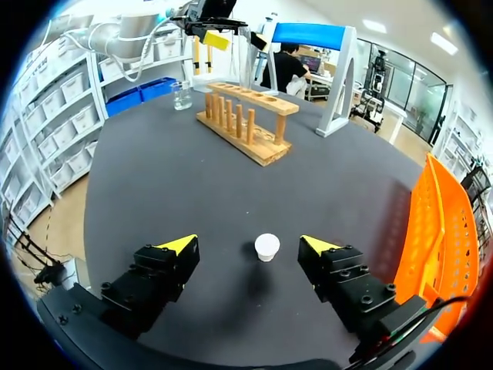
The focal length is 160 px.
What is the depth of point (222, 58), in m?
2.049
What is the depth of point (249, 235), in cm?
16.6
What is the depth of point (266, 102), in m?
0.221
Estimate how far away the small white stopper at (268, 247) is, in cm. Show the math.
Real size ≈ 2.2 cm
Edges: (254, 247), (280, 247)
Size in pixels = 280 - 254 = 26 px
Depth = focal length · real size / size in pixels = 160 · 2.2 / 26 = 13.5 cm
